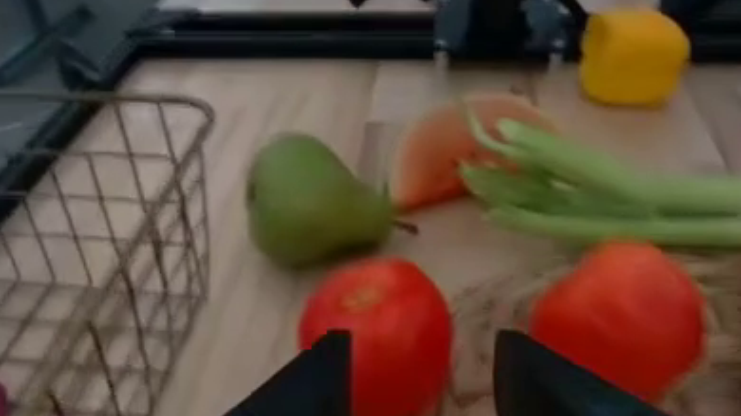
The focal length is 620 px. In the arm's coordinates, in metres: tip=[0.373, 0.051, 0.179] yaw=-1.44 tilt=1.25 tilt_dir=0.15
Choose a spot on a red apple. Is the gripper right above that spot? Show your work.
Red apple: pixel (373, 337)
Going straight down, the gripper lands: below the image
Error right in the image ~ -0.018 m
Error up in the image ~ 0.109 m
Image right, in the arm's axes = (cos(yaw), sin(yaw)) = (cos(-1.44), sin(-1.44)) = (0.130, -0.991)
Image up, in the arm's axes = (-sin(yaw), cos(yaw)) = (0.991, 0.130)
Move = error right * image right + error up * image up = -0.018 * (0.130, -0.991) + 0.109 * (0.991, 0.130) = (0.106, 0.032) m
Goal = tip + move = (0.373, 0.051) + (0.106, 0.032) = (0.479, 0.083) m
Distance to move = sqrt(0.106**2 + 0.032**2) = 0.111 m
Lined up (within 0.02 m)? 0.111 >= 0.02, so no
